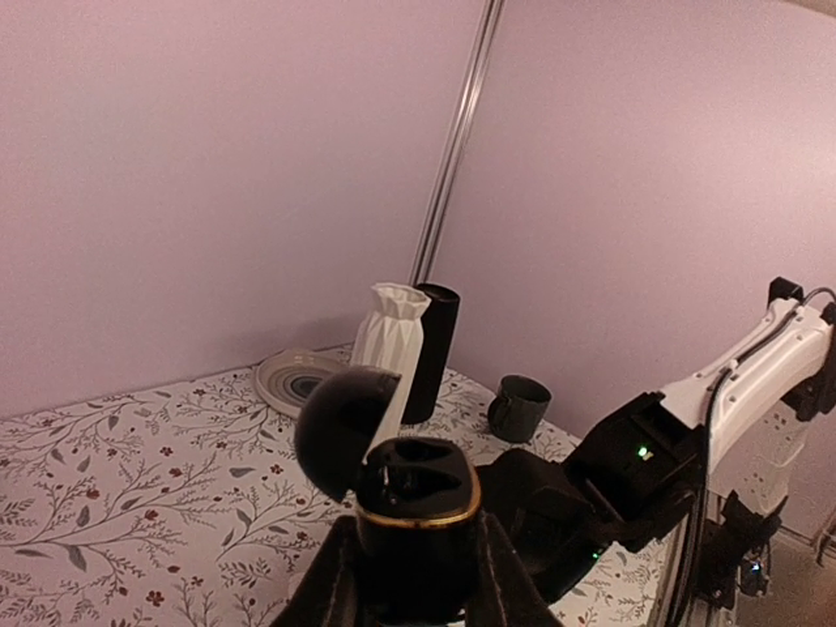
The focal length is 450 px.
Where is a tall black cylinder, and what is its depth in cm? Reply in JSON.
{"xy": [425, 392], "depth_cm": 67.7}
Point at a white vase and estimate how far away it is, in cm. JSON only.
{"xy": [389, 336], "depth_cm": 49.8}
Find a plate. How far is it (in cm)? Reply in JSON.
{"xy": [285, 378], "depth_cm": 70.2}
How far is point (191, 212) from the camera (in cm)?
54.3
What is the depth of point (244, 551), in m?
0.382
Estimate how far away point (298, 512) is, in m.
0.456
